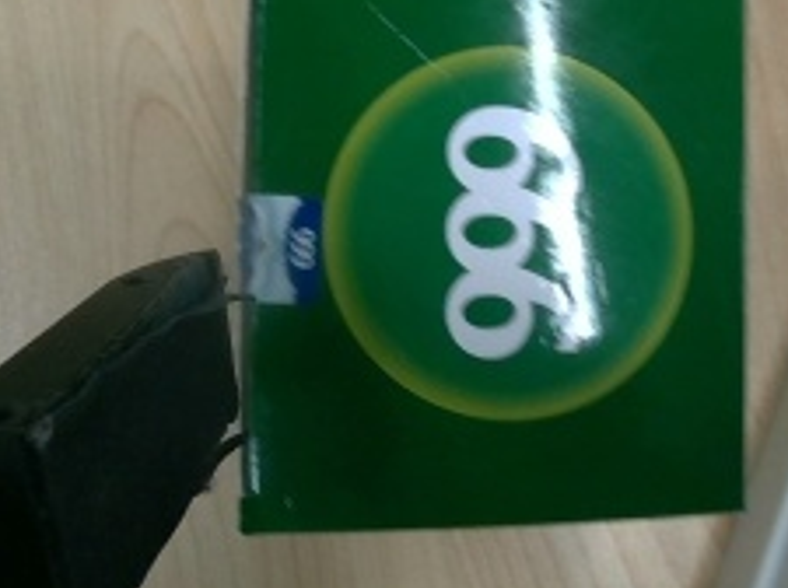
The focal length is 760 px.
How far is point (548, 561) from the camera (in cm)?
18.6
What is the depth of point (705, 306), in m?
0.114
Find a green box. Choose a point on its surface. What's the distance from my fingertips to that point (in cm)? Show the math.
Where the fingertips would meet: pixel (570, 285), depth: about 11.2 cm
Green box: pixel (492, 180), depth: about 10.9 cm
Forward = object depth - fingertip depth = 10.9 - 11.2 = -0.3 cm
Right of the fingertips: about -1.1 cm
Down from the fingertips: about -1.5 cm
Straight-line distance = sqrt(forward^2 + right^2 + down^2) = sqrt((-0.3)^2 + (-1.1)^2 + (-1.5)^2) = 1.9 cm
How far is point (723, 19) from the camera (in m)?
0.115
